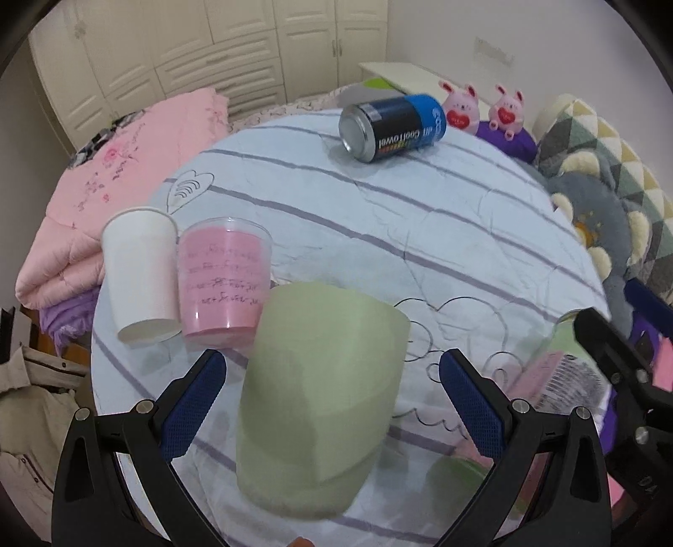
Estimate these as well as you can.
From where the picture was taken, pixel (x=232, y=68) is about 1141 millimeters away.
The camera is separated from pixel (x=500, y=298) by 174 millimeters.
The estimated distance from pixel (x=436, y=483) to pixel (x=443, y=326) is 110 millimeters.
